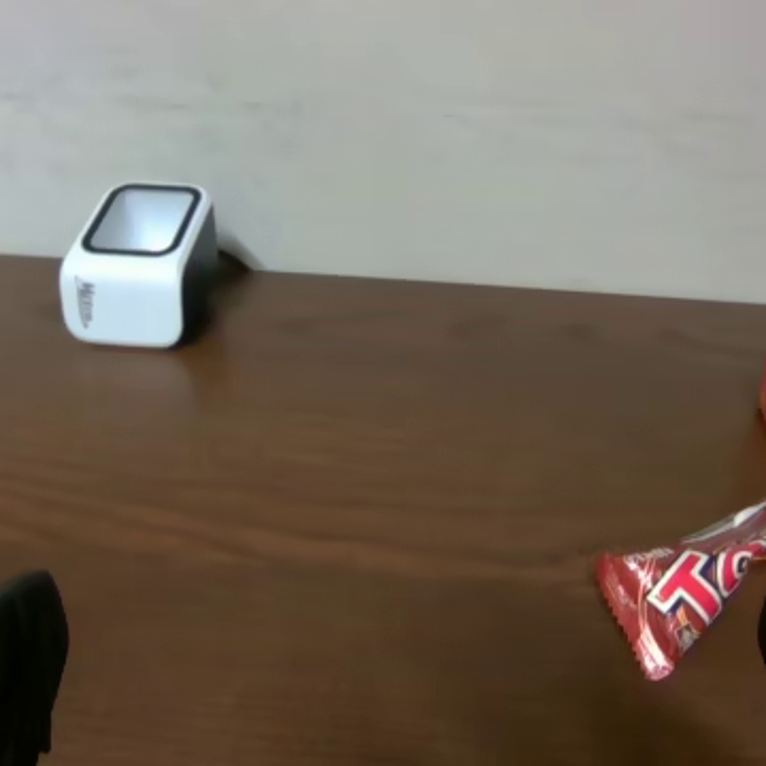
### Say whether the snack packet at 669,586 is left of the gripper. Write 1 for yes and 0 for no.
0

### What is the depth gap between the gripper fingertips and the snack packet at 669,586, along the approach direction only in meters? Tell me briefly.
0.17 metres in the pointing direction.

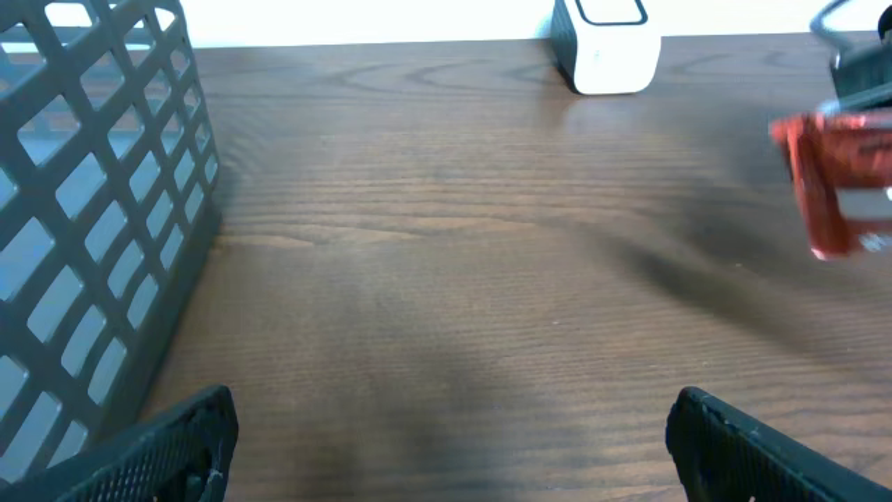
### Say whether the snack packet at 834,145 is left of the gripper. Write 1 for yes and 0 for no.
0

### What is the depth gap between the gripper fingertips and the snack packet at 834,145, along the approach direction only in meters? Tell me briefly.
0.09 metres in the pointing direction.

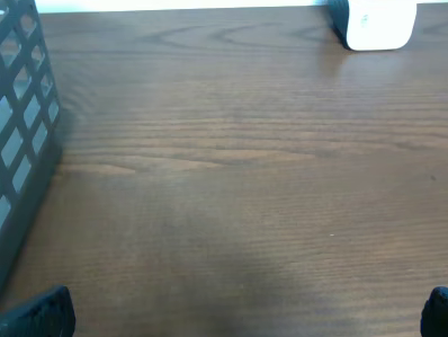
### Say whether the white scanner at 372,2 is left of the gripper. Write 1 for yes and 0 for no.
0

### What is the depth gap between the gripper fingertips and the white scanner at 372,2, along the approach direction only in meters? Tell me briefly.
0.40 metres in the pointing direction.

